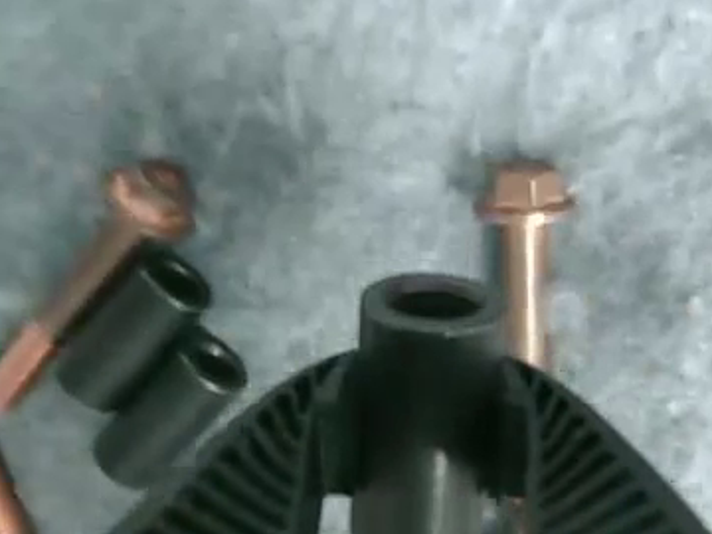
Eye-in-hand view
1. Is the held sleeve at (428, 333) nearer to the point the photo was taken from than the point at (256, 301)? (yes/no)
Yes.
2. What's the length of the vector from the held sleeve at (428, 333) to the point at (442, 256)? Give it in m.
About 0.076 metres.
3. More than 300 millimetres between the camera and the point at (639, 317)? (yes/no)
No.
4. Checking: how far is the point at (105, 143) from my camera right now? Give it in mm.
About 205 millimetres.
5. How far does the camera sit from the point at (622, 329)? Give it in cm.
About 17.7 centimetres.
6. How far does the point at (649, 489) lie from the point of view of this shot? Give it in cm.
About 9.6 centimetres.
